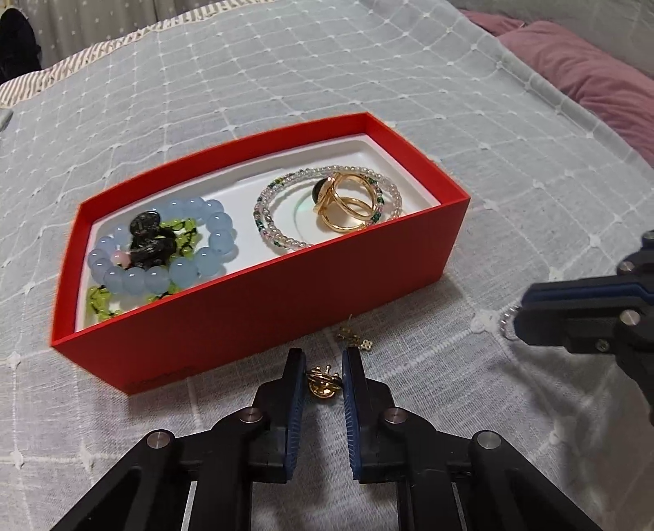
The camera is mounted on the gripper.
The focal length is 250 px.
Estimate the distance from the camera to the surface at column 189, row 429. (in centimetres)
10.6 cm.
Work out how far the surface at column 312, row 36 is from the camera's viewpoint. (in centimetres)
46.1 cm.
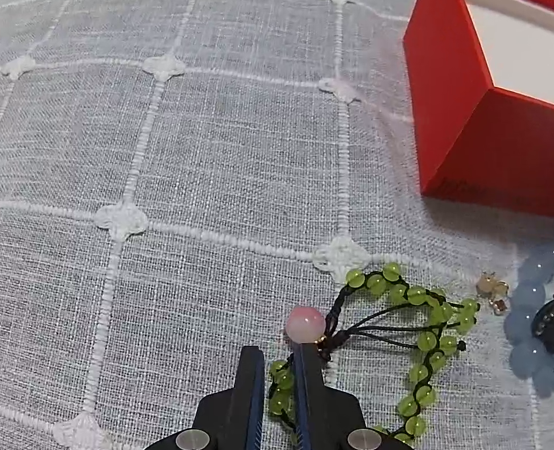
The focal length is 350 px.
Estimate the distance from the camera to the surface at column 195, row 302. (in centimetres)
11.4 cm.
Work out how far the surface at column 448, row 412 is from the camera's viewpoint. (in centimetres)
10.3 cm.
